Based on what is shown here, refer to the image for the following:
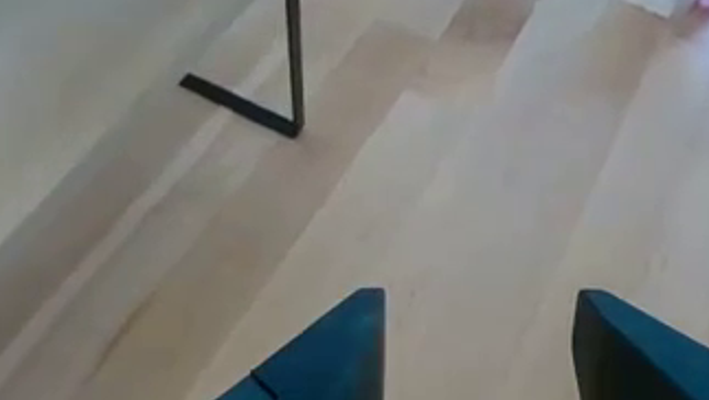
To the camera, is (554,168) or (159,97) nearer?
(159,97)

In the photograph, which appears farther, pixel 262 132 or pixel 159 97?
pixel 262 132

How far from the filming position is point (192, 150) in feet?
1.474

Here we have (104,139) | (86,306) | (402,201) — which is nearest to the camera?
(104,139)

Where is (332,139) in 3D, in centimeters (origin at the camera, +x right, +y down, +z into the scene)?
(-1.3, -3.8, 45.8)

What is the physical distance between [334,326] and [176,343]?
0.311 m

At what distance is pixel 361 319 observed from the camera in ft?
0.307

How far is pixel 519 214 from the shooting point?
1.422ft

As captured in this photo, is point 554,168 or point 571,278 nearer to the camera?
point 571,278

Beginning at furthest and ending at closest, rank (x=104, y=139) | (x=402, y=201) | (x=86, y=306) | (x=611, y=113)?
(x=611, y=113) → (x=402, y=201) → (x=86, y=306) → (x=104, y=139)

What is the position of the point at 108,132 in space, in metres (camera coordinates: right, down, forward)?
(-0.091, -0.025, 0.274)

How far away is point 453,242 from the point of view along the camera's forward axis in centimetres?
42.1

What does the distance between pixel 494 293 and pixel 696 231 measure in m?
0.142

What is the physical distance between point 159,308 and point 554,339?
0.715 ft

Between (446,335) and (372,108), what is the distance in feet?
0.536

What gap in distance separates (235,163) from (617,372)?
378 millimetres

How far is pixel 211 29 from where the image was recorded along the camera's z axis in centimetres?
30.7

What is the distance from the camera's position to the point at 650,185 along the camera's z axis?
0.449 m

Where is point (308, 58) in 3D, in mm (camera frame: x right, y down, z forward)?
(-30, -97, 495)

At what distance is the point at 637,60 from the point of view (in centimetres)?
50.7

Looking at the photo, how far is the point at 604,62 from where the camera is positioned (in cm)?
50.4

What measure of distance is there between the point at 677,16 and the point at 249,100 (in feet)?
1.095

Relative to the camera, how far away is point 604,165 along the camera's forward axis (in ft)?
1.492
